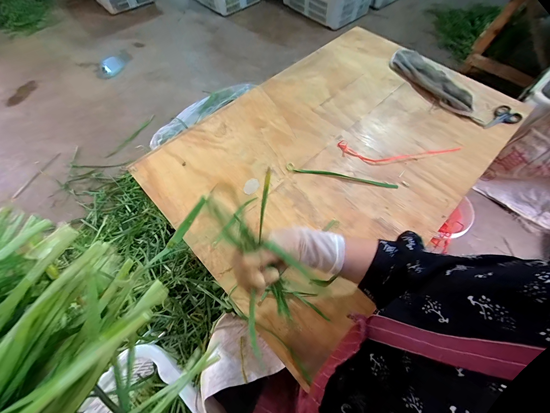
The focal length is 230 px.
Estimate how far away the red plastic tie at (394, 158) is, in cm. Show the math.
Opposite edges: (337, 143), (458, 150)
Real size ≈ 30.1 cm
Apparent size = √((458 - 337)² + (150 - 143)²) = 121 px
Distance from the camera = focal length × real size / apparent size = 230 × 30.1 / 121 = 57.2 cm
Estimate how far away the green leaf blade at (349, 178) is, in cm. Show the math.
Opposite edges: (288, 168), (398, 187)
Real size ≈ 25.8 cm
Apparent size = √((398 - 288)² + (187 - 168)²) = 112 px
Distance from the camera = focal length × real size / apparent size = 230 × 25.8 / 112 = 53.0 cm
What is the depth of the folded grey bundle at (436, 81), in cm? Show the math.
Opposite edges: (393, 53), (473, 107)
Real size ≈ 28.9 cm
Apparent size = √((473 - 393)² + (107 - 53)²) = 97 px
Distance from the camera = focal length × real size / apparent size = 230 × 28.9 / 97 = 68.5 cm
